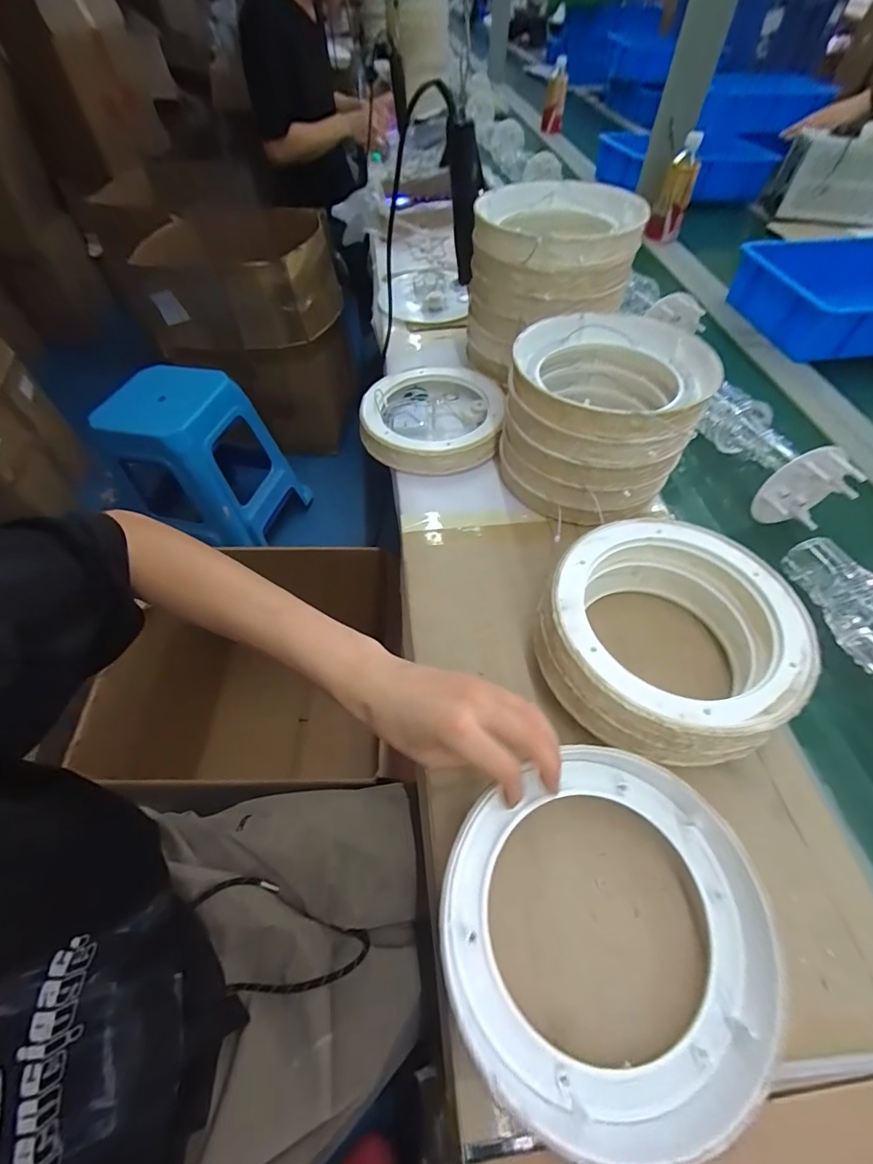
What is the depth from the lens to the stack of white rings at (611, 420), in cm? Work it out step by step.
Edges: (507, 379), (724, 379)
Real size parallel to the image plane: about 26.1 cm
Size in the image = 724 - 507 = 217 px
Focal length: about 450 px
Distance from the camera = focal length * real size / size in the image = 450 * 26.1 / 217 = 54.1 cm
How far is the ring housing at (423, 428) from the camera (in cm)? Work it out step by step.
Edges: (359, 419), (503, 419)
Real size parallel to the image plane: about 20.9 cm
Size in the image = 503 - 359 = 144 px
Distance from the camera = focal length * real size / size in the image = 450 * 20.9 / 144 = 65.3 cm
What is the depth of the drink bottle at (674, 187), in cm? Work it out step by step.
Edges: (697, 130), (657, 242)
Real size parallel to the image plane: about 26.6 cm
Size in the image = sqrt((697 - 657)^2 + (242 - 130)^2) = 119 px
Distance from the camera = focal length * real size / size in the image = 450 * 26.6 / 119 = 100.6 cm
